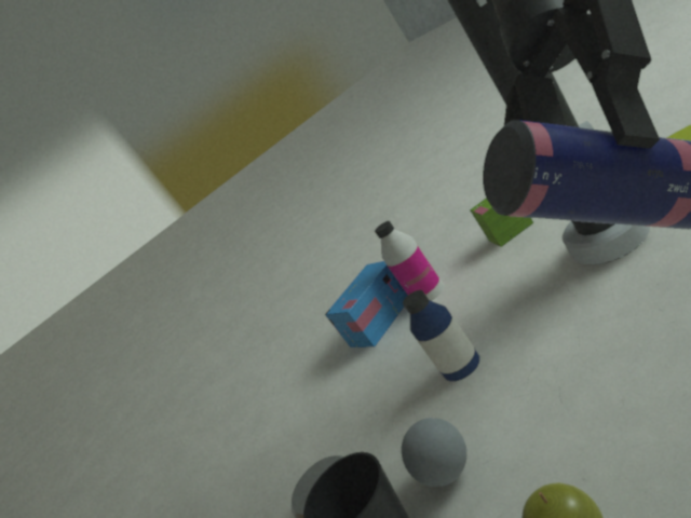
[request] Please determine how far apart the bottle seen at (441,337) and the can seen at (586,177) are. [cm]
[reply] 40.0cm.
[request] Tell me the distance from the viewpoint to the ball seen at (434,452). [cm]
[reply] 53.8cm.
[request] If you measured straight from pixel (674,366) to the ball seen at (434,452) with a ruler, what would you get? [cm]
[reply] 23.9cm.
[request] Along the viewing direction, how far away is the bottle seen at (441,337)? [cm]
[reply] 67.1cm.
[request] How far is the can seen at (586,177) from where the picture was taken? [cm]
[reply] 29.5cm.
